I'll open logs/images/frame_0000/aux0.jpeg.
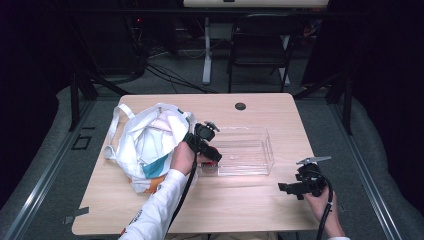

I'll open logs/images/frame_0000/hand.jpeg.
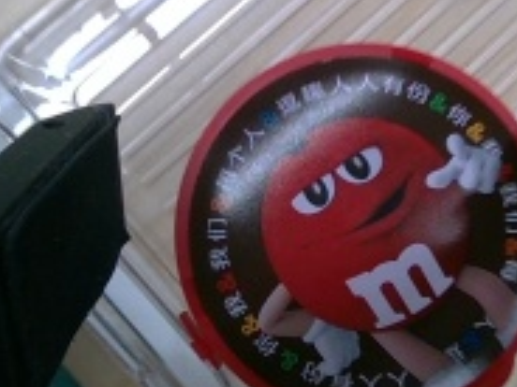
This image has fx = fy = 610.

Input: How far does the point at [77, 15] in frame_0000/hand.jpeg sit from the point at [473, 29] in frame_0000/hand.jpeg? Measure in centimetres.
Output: 12.3 centimeters
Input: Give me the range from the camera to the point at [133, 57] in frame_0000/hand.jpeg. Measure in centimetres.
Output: 18.8 centimeters
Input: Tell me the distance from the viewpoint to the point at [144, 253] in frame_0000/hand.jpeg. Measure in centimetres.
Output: 18.5 centimeters
